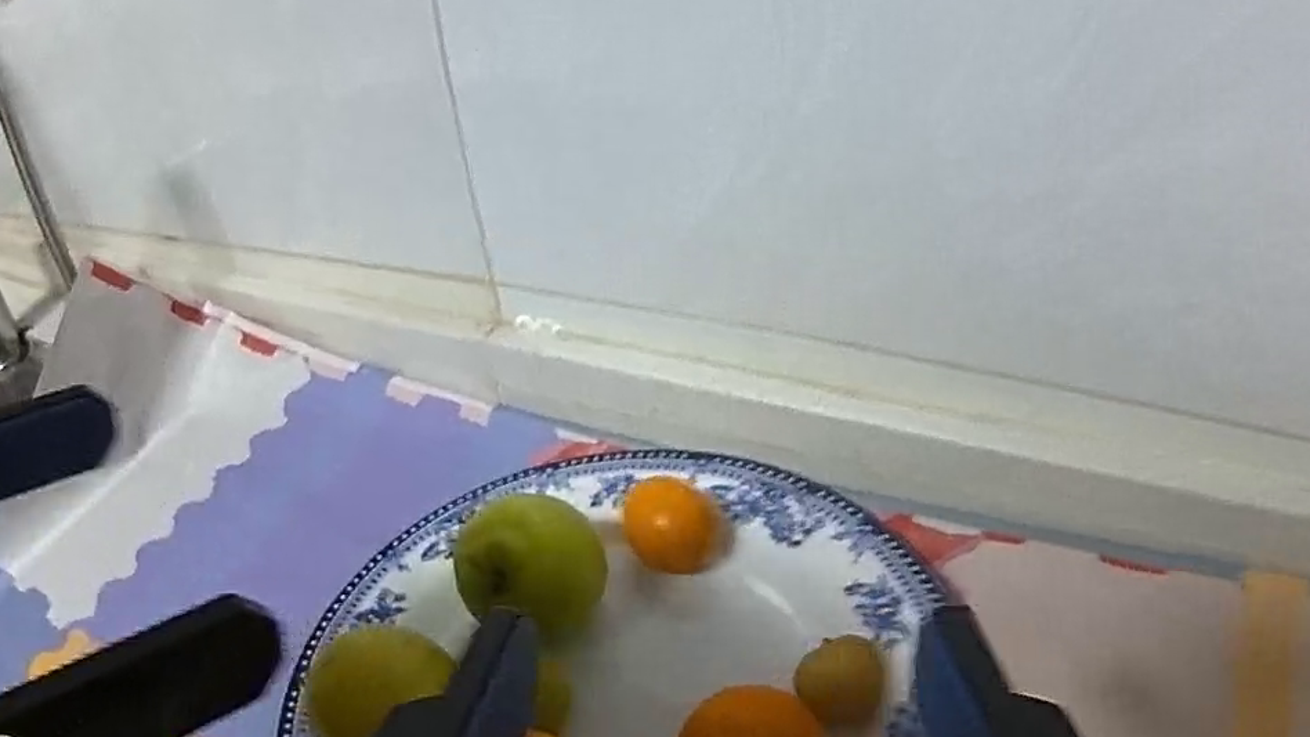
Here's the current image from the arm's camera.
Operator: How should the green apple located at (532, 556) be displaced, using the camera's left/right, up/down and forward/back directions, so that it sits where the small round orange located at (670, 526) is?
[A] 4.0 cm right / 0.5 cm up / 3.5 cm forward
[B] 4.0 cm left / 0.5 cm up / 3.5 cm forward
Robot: [A] 4.0 cm right / 0.5 cm up / 3.5 cm forward
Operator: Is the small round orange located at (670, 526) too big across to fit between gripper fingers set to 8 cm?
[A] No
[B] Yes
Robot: [A] No
